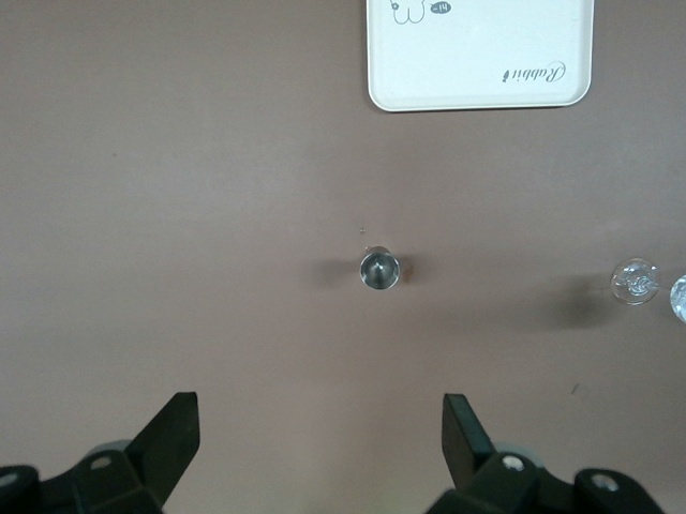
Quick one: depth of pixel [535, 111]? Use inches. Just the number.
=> 23.1
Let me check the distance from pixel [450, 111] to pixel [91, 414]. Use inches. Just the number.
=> 28.8
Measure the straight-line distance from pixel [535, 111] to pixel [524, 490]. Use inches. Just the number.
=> 23.8
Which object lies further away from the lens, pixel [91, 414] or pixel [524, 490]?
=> pixel [91, 414]
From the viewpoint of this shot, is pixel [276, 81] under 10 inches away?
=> No
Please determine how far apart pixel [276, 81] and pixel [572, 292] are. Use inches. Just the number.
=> 21.1
